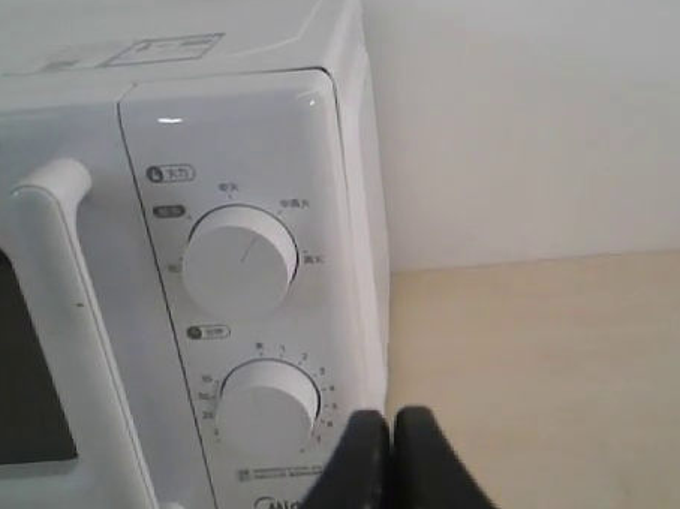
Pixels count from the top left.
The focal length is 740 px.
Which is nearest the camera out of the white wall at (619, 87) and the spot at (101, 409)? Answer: The spot at (101, 409)
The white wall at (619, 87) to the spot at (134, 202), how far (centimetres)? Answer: Approx. 42.8 centimetres
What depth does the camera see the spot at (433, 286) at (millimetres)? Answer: Approx. 650 millimetres
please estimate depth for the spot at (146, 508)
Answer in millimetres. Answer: Approx. 343 millimetres
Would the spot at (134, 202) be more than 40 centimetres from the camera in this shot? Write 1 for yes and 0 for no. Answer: 0
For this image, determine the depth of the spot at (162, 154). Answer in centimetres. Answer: Approx. 29.3 centimetres
